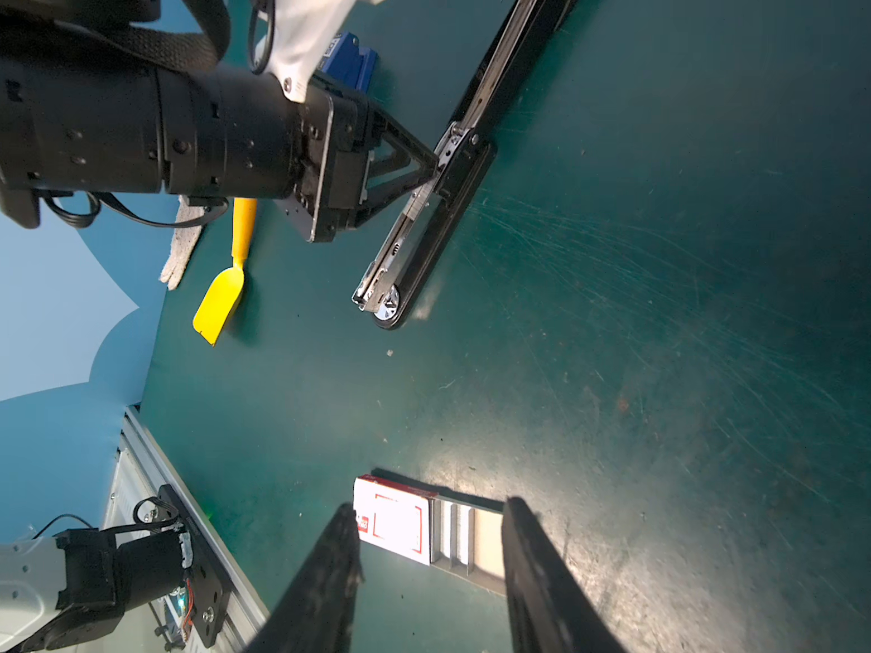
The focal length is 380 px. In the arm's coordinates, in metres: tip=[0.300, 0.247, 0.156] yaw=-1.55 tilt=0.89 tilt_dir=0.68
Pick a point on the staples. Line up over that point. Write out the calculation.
Staples: pixel (455, 538)
Where the gripper would land: (576, 446)
Error right in the picture ≈ -0.079 m
Error up in the picture ≈ -0.059 m
Picture right, in the arm's axes = (cos(yaw), sin(yaw)) = (cos(-1.55), sin(-1.55)) = (0.021, -1.000)
Picture up, in the arm's axes = (-sin(yaw), cos(yaw)) = (1.000, 0.021)
Move = error right × picture right + error up × picture up = -0.079 × (0.021, -1.000) + (-0.059) × (1.000, 0.021) = (-0.061, 0.078) m
Goal = tip + move = (0.300, 0.247) + (-0.061, 0.078) = (0.239, 0.325) m
Distance to move = √((-0.061)² + 0.078²) = 0.099 m
Already lined up (within 0.02 m)? 0.099 ≥ 0.02, so no
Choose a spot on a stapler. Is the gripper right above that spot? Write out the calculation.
Stapler: pixel (429, 212)
Where the gripper would land: (576, 446)
Error right in the picture ≈ -0.087 m
Error up in the picture ≈ 0.147 m
Picture right, in the arm's axes = (cos(yaw), sin(yaw)) = (cos(-1.55), sin(-1.55)) = (0.021, -1.000)
Picture up, in the arm's axes = (-sin(yaw), cos(yaw)) = (1.000, 0.021)
Move = error right × picture right + error up × picture up = -0.087 × (0.021, -1.000) + 0.147 × (1.000, 0.021) = (0.145, 0.090) m
Goal = tip + move = (0.300, 0.247) + (0.145, 0.090) = (0.445, 0.337) m
Distance to move = √(0.145² + 0.090²) = 0.171 m
Lined up (within 0.02 m)? 0.171 ≥ 0.02, so no
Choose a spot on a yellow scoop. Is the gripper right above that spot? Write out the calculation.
Yellow scoop: pixel (226, 290)
Where the gripper would land: (576, 446)
Error right in the picture ≈ -0.386 m
Error up in the picture ≈ 0.136 m
Picture right, in the arm's axes = (cos(yaw), sin(yaw)) = (cos(-1.55), sin(-1.55)) = (0.021, -1.000)
Picture up, in the arm's axes = (-sin(yaw), cos(yaw)) = (1.000, 0.021)
Move = error right × picture right + error up × picture up = -0.386 × (0.021, -1.000) + 0.136 × (1.000, 0.021) = (0.128, 0.389) m
Goal = tip + move = (0.300, 0.247) + (0.128, 0.389) = (0.428, 0.636) m
Distance to move = √(0.128² + 0.389²) = 0.410 m
Lined up (within 0.02 m)? 0.410 ≥ 0.02, so no
